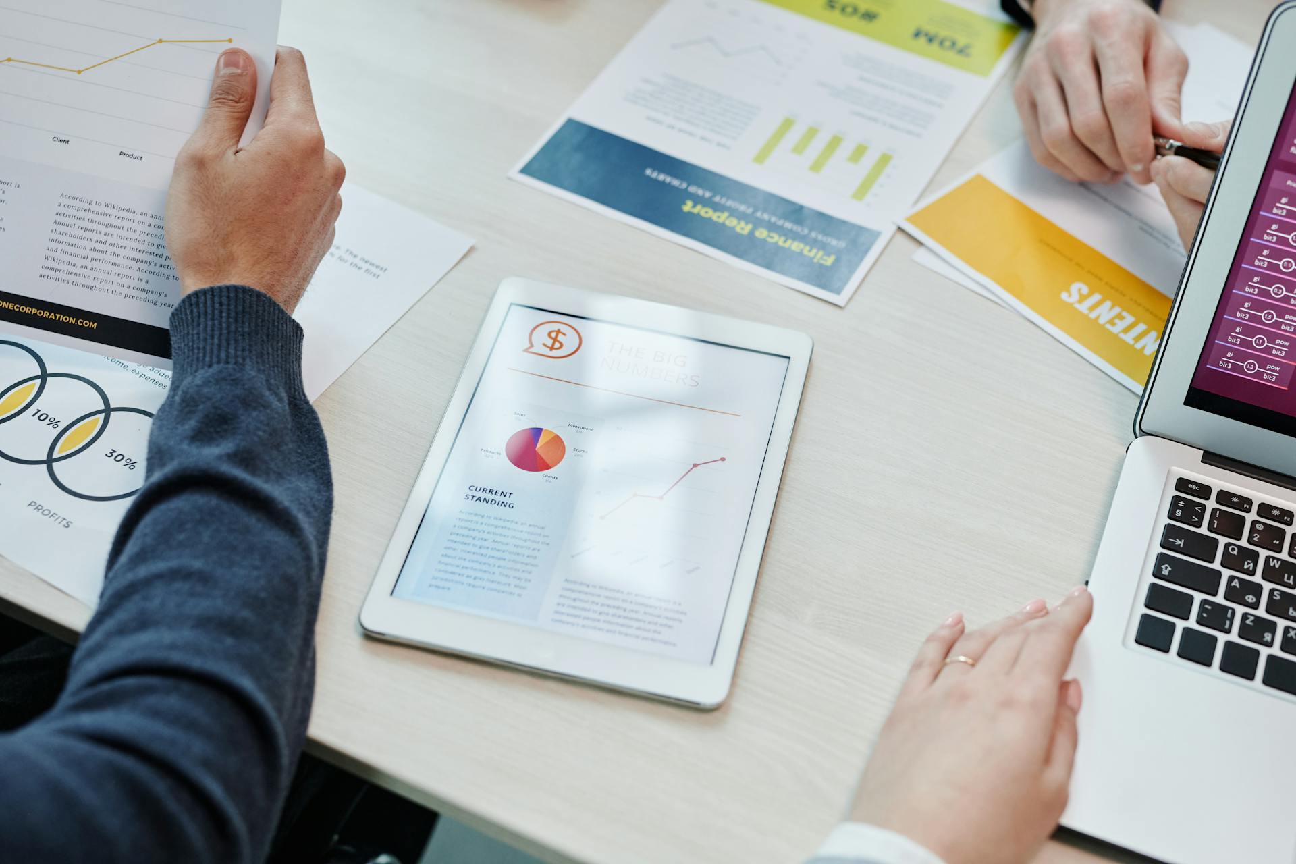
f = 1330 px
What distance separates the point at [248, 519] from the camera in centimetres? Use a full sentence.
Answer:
The camera's distance to the point at [248, 519] comes out to 58.0 cm.
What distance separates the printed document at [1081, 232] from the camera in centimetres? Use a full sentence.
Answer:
The camera's distance to the printed document at [1081, 232] comes out to 76.0 cm.
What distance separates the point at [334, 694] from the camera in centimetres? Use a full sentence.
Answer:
The camera's distance to the point at [334, 694] comes out to 58.3 cm.
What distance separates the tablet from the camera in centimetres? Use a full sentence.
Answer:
The camera's distance to the tablet comes out to 63.9 cm.
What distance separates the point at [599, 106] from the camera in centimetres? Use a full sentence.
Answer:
The camera's distance to the point at [599, 106] comes out to 81.5 cm.
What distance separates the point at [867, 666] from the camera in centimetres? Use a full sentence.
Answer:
The camera's distance to the point at [867, 666] comes out to 60.2 cm.
